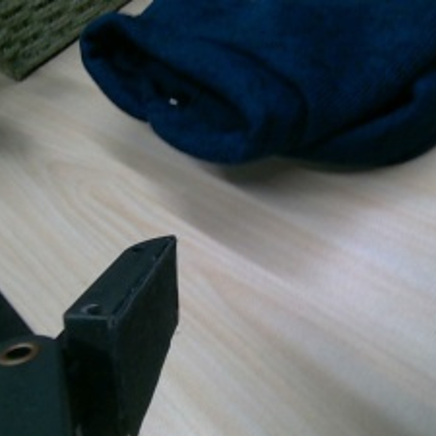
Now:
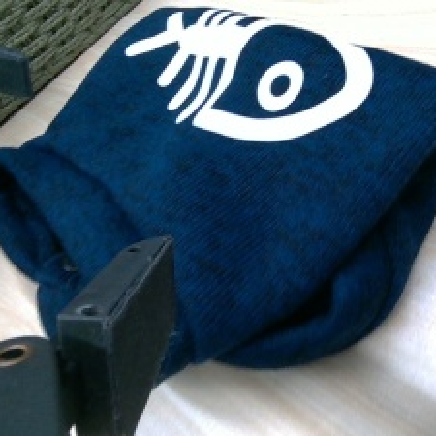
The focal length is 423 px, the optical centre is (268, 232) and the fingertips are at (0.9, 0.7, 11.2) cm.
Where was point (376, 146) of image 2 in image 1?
out of view
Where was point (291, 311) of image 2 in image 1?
[382, 101]
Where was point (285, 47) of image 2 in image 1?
out of view
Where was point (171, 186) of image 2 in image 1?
[280, 17]
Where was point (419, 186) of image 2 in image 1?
out of view
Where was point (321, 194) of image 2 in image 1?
[404, 21]
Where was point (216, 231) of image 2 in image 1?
[319, 44]
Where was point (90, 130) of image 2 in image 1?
[186, 8]
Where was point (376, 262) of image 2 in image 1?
out of view
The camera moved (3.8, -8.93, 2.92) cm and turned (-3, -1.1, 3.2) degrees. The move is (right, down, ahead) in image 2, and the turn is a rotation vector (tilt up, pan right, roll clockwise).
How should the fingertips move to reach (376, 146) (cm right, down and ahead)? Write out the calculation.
Match in image 1: out of view, so can't triangulate
Estimated depth ~ 14.1 cm
Right of the camera = (x - centre x) * depth / focal length = (376 - 268) * 14.1 / 423 = 3.6 cm
Down from the camera = (y - centre y) * depth / focal length = (146 - 232) * 14.1 / 423 = -2.9 cm
From the fingertips = (right, down, depth) - fingertips = (3.6, -2.9, 14.1) - (0.9, 0.7, 11.2) = (2.7, -3.6, 2.9) cm
Between the fingers? no
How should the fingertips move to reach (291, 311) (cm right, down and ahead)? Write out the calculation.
Match in image 1: (382, 101)
Lens distortion: small
Corrected for the turn = (382, 101) rotated by (3, 1.1, -3.2) degrees = (385, 69)
Shift in y = 69 - 311 = -242 px
Pixels from centre = 69 - 232 = -163 px
Depth = (focal length * move down - pixels from centre * move ahead) / shift = (423 * (-8.93) - (-163) * 2.92) / (-242) = (-3777.39 - (-475.96)) / (-242) = -3301.43 / (-242) = 13.6 cm
Right of the camera = (x - centre x) * depth / focal length = (291 - 268) * 13.6 / 423 = 0.7 cm
Down from the camera = (y - centre y) * depth / focal length = (311 - 232) * 13.6 / 423 = 2.5 cm
From the fingertips = (right, down, depth) - fingertips = (0.7, 2.5, 13.6) - (0.9, 0.7, 11.2) = (-0.2, 1.8, 2.4) cm
Between the fingers? no
